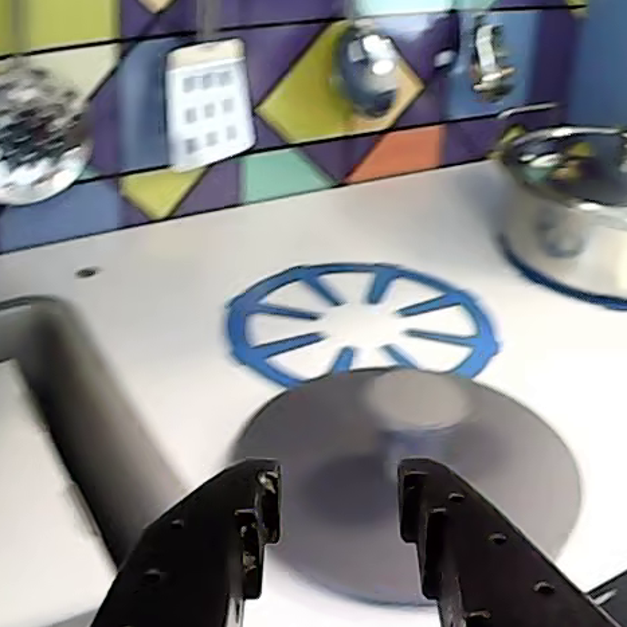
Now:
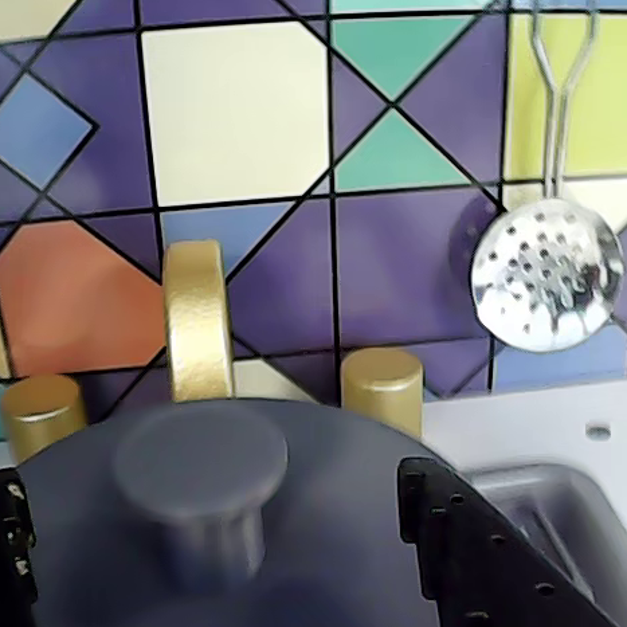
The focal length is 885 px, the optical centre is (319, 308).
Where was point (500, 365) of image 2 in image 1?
[1, 226]
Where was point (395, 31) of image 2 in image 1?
out of view
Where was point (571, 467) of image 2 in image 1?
[52, 299]
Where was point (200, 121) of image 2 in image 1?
out of view
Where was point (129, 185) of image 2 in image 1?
out of view
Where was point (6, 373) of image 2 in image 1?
out of view
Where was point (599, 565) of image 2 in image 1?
[67, 370]
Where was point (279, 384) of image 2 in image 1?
out of view
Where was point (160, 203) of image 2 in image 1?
out of view
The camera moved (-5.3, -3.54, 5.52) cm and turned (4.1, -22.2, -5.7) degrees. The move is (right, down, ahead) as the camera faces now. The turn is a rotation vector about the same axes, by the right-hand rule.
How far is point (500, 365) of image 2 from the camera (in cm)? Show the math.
In image 1: (1, 226)
Lens distortion: too large to triangulate
Depth ~ 33.9 cm
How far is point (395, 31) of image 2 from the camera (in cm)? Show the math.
In image 1: out of view, so can't triangulate
Depth ~ 27.5 cm
